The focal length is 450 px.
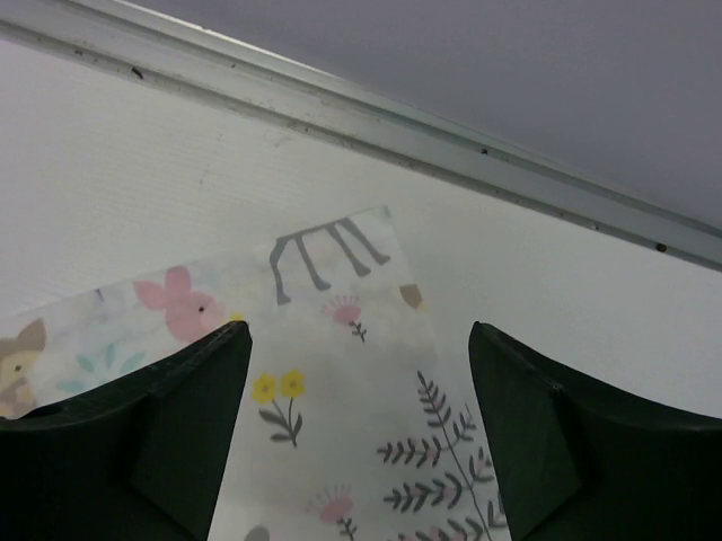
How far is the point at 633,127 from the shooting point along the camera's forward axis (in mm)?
259

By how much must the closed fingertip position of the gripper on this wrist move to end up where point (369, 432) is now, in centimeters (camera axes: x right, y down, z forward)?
(0.7, 6.6, 8.7)

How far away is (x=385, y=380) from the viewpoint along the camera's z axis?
244 millimetres

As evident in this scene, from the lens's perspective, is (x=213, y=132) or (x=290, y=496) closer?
(x=290, y=496)

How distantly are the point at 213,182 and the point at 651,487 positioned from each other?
0.789 ft

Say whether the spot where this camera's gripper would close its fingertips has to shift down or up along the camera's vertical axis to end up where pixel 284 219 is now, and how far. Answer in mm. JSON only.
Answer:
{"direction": "up", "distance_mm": 49}

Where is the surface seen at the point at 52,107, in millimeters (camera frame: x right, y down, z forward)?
(-167, -88, 240)

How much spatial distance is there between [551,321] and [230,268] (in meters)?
0.195

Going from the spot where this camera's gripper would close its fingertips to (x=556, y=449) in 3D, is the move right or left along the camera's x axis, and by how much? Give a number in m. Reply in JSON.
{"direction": "right", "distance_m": 0.037}

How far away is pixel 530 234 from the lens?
0.946 ft

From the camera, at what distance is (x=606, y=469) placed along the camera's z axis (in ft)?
0.212

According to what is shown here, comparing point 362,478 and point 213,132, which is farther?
point 213,132

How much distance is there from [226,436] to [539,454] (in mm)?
83

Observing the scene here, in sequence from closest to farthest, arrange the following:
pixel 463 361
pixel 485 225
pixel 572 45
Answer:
pixel 572 45 < pixel 463 361 < pixel 485 225

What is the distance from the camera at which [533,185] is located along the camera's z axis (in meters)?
0.304

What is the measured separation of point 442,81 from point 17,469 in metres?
0.267

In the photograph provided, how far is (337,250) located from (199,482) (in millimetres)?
165

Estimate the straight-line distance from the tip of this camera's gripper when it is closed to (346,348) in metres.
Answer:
0.097

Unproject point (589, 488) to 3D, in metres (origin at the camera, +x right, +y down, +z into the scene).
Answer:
(0.037, 0.035, 0.070)

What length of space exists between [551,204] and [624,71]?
0.098m

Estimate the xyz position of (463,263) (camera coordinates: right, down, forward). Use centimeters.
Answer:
(6.5, -0.3, 27.2)

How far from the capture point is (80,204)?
9.13 inches

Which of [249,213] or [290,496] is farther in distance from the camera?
[249,213]

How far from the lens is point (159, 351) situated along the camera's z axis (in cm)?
22.2

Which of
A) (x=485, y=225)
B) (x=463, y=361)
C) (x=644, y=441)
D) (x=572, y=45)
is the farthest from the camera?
(x=485, y=225)

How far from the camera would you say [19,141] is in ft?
0.763

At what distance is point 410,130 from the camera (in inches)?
11.42
